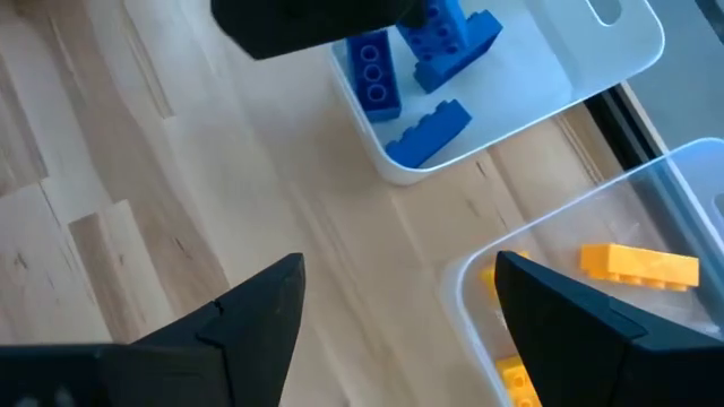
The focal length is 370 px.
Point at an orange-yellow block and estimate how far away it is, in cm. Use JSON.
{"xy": [619, 263], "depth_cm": 24.8}
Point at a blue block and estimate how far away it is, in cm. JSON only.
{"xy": [425, 137], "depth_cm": 25.6}
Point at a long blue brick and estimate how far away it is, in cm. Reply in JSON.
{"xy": [441, 68], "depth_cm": 27.0}
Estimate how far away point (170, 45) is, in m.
0.294
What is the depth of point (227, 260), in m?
0.271
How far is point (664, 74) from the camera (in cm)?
30.6
